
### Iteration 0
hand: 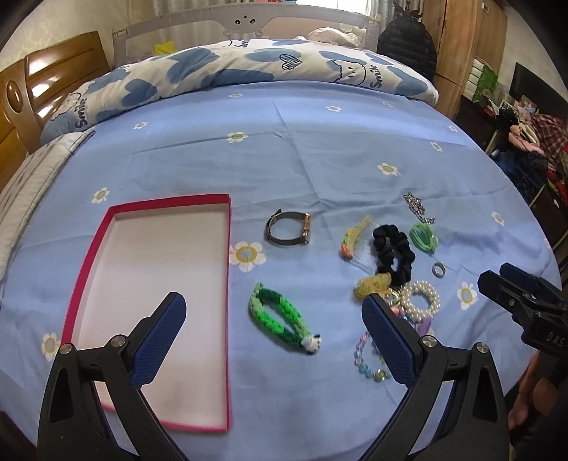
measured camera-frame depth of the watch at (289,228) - 0.297 meters

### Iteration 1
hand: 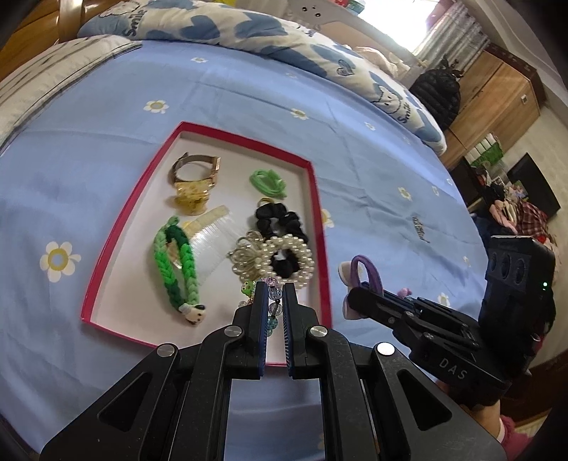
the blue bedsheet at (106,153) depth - 0.219 meters
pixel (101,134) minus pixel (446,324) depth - 0.096 meters
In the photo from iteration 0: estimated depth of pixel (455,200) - 0.352 meters
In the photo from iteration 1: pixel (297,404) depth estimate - 0.155 meters
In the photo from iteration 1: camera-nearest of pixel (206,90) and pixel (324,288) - Pixel (324,288)
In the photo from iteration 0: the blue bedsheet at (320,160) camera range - 0.397 meters
